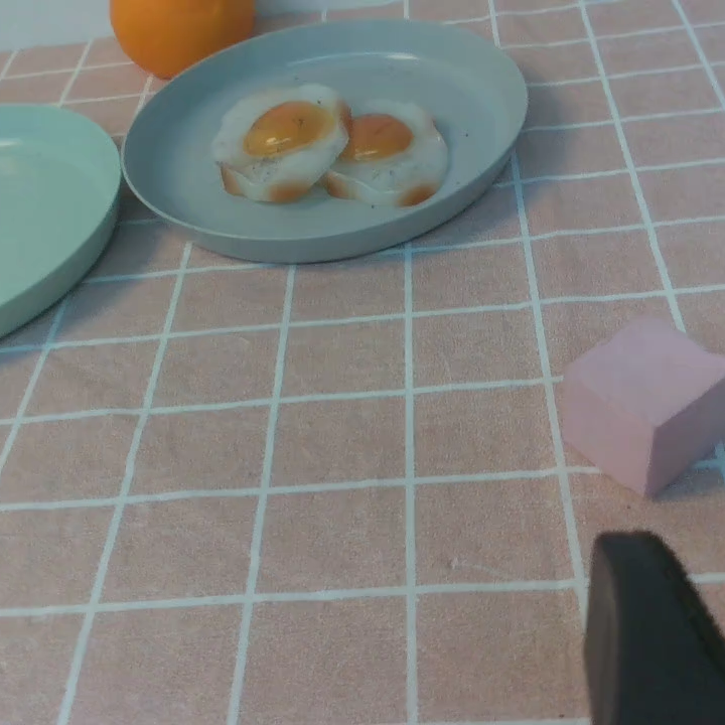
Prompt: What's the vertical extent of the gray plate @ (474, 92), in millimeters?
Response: Its top is 16mm up.

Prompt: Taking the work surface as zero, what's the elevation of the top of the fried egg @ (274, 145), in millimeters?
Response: Its top is 17mm up.

